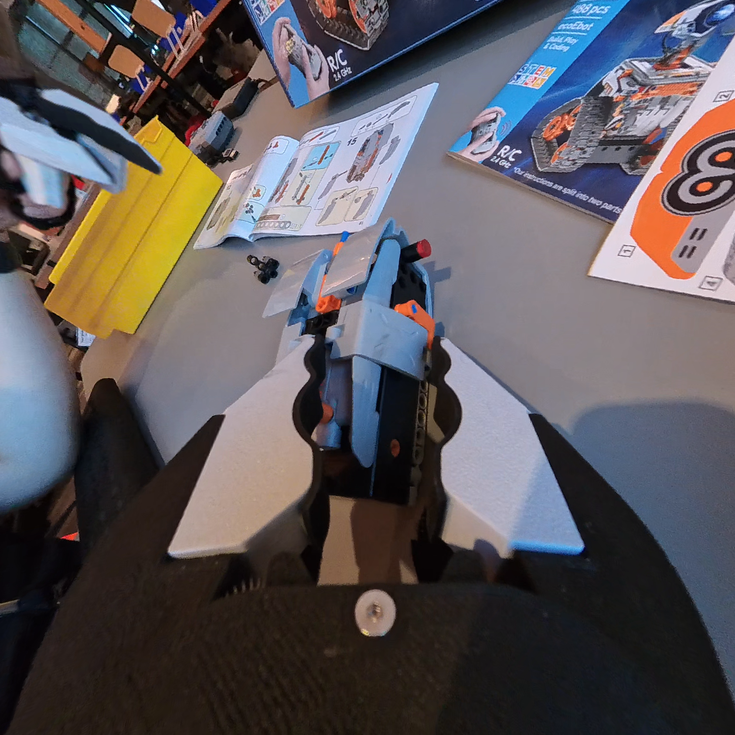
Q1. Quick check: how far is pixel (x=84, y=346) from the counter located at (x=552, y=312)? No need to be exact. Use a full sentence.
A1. A straight line from pixel (x=84, y=346) to the counter located at (x=552, y=312) would be 1773 millimetres long.

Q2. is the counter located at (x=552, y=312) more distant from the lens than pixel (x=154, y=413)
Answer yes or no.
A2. No.

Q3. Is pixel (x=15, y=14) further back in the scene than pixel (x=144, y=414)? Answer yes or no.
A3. Yes.

